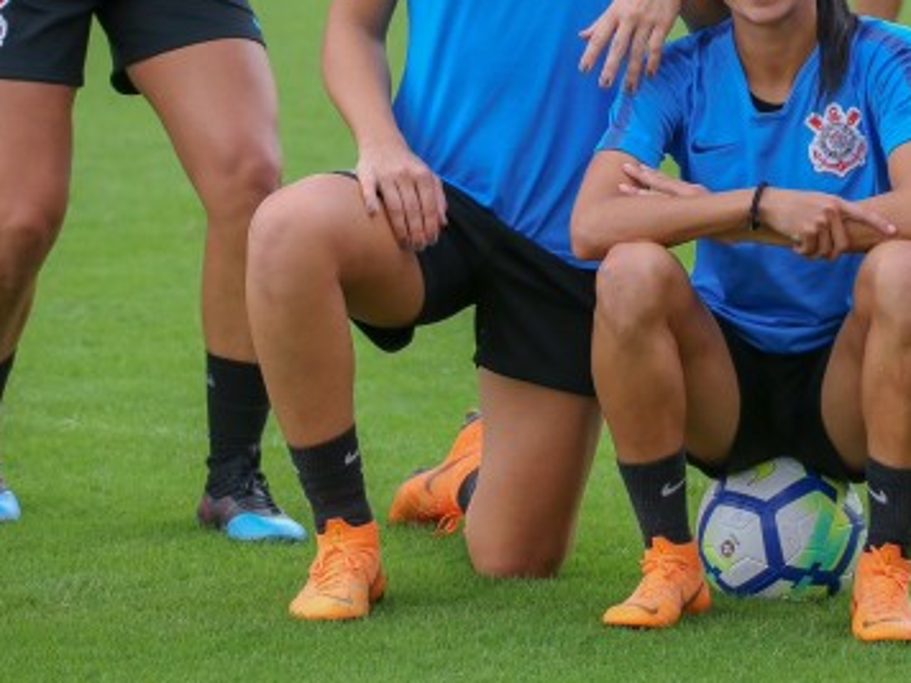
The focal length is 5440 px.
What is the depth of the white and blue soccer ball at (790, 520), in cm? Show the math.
Endpoints: (696, 528), (865, 528)
True span ≈ 29.6 cm
Span in the image = 865 − 696 = 169 px
Distance = focal length × true span ÷ span in the image = 5440 × 29.6 ÷ 169 = 952.8 cm
